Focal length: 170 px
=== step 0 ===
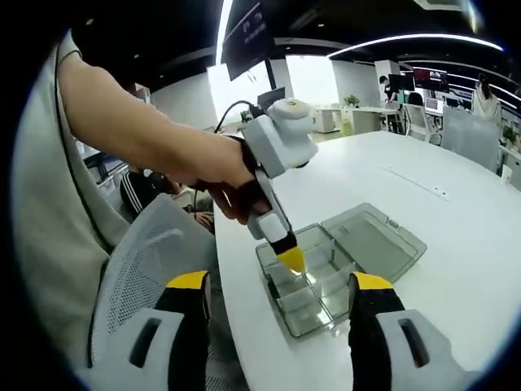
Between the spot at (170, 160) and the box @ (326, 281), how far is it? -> Roughly 0.22 m in a straight line.
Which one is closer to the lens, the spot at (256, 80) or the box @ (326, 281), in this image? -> The box @ (326, 281).
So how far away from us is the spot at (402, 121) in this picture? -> That's 2.93 m.
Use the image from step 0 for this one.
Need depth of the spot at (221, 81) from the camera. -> 3.35 m from the camera.
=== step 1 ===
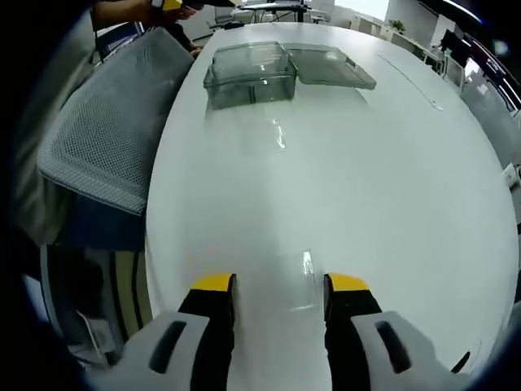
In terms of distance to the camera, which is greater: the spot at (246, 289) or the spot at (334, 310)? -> I'd go with the spot at (246, 289).
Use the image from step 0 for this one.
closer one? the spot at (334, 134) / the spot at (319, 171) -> The closer one is the spot at (319, 171).
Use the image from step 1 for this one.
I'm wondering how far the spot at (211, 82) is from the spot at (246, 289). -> My estimate is 0.22 m.
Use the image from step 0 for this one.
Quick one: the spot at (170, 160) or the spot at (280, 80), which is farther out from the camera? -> The spot at (280, 80) sits farther back.
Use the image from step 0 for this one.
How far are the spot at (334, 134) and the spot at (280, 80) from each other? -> Roughly 2.07 m.
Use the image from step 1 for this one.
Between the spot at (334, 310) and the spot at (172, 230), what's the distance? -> Straight line: 0.15 m.
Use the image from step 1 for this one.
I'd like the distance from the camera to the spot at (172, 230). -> That's 0.14 m.
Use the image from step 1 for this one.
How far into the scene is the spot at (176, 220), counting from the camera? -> Roughly 0.15 m from the viewpoint.
